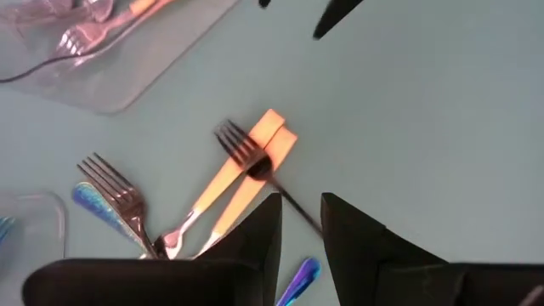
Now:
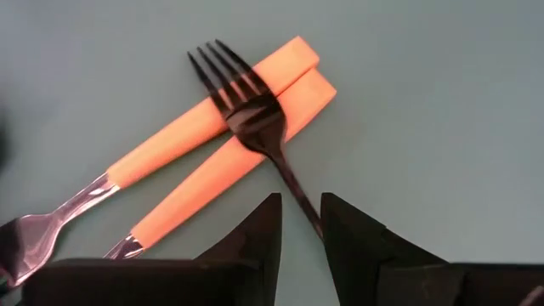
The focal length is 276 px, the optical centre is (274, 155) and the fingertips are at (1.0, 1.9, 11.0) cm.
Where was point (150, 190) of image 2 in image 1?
[215, 209]
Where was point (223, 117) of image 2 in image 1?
[239, 167]
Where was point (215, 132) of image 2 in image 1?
[238, 175]
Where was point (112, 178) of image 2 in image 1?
[198, 207]
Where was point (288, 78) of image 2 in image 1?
[269, 135]
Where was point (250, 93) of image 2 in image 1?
[250, 150]
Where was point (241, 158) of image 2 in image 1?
[254, 185]
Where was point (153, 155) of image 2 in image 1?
[213, 193]
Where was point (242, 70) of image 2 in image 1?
[243, 137]
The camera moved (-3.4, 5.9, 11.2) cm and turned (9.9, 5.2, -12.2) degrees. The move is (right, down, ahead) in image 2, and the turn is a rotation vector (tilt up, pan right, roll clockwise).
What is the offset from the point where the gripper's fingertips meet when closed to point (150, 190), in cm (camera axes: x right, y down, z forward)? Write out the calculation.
In image 1: (215, 209)
Lens distortion: small
Without the rotation = (215, 209) rotated by (-9.9, -5.2, 12.2) degrees = (169, 245)
Parallax in y = 245 − 190 = 55 px
Pixels from centre = 245 − 155 = 90 px
Depth = (focal length × move down − pixels from centre × move ahead) ÷ parallax = (276 × 5.9 − 90 × 11.2) ÷ 55 = (1628.4 − 1008) ÷ 55 = 620.4 ÷ 55 = 11.3 cm
Right of the camera = (x − centre x) × depth ÷ focal length = (150 − 274) × 11.3 ÷ 276 = -5.1 cm
Down from the camera = (y − centre y) × depth ÷ focal length = (190 − 155) × 11.3 ÷ 276 = 1.4 cm
Offset = (right, down, depth) − fingertips = (-5.1, 1.4, 11.3) − (1.0, 1.9, 11.0) = (-6.1, -0.5, 0.3) cm
Between the fingers? no
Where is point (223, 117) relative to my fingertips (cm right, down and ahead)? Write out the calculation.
In image 1: (239, 167)
Lens distortion: small
Without the rotation = (239, 167) rotated by (-9.9, -5.2, 12.2) degrees = (205, 205)
Parallax in y = 205 − 117 = 88 px
Pixels from centre = 205 − 155 = 50 px
Depth = (focal length × move down − pixels from centre × move ahead) ÷ parallax = (276 × 5.9 − 50 × 11.2) ÷ 88 = (1628.4 − 560) ÷ 88 = 1068.4 ÷ 88 = 12.1 cm
Right of the camera = (x − centre x) × depth ÷ focal length = (223 − 274) × 12.1 ÷ 276 = -2.2 cm
Down from the camera = (y − centre y) × depth ÷ focal length = (117 − 155) × 12.1 ÷ 276 = -1.7 cm
Offset = (right, down, depth) − fingertips = (-2.2, -1.7, 12.1) − (1.0, 1.9, 11.0) = (-3.2, -3.6, 1.1) cm
Between the fingers? no
